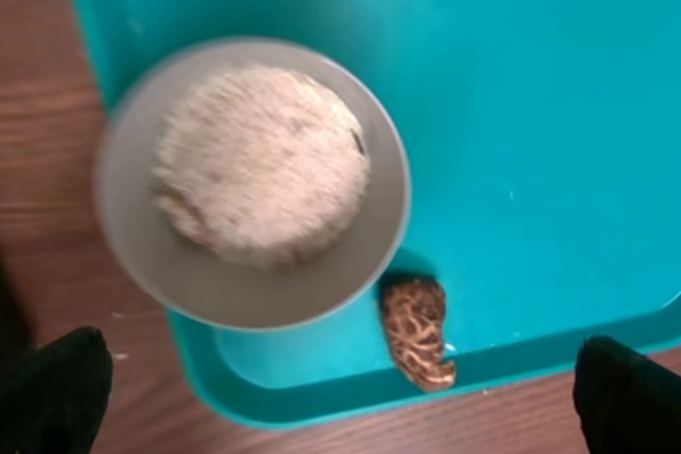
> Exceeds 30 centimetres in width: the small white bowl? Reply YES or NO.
NO
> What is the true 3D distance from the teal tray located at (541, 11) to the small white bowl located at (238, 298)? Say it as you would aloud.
nineteen centimetres
